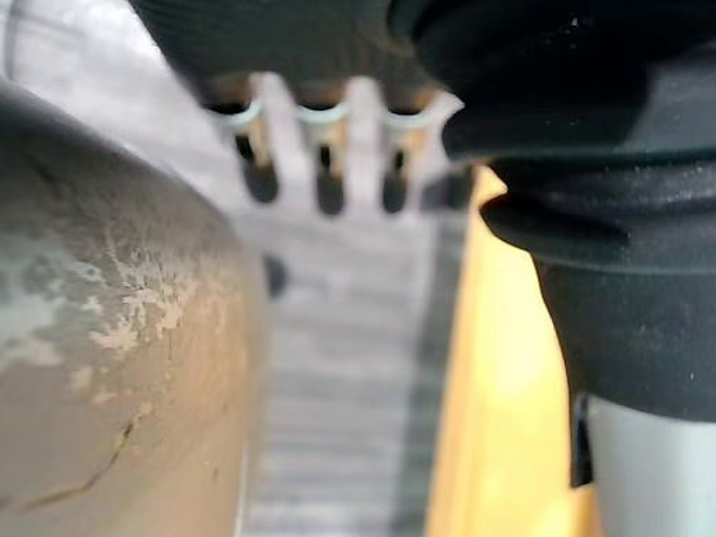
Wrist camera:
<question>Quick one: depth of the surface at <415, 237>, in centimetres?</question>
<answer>60.3cm</answer>
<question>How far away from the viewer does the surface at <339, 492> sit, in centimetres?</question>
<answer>53.0cm</answer>
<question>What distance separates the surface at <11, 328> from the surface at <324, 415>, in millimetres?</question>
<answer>494mm</answer>
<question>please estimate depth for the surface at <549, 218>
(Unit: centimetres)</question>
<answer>6.2cm</answer>
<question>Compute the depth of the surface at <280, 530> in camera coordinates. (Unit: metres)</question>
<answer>0.497m</answer>
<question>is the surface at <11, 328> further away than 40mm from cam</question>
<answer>yep</answer>
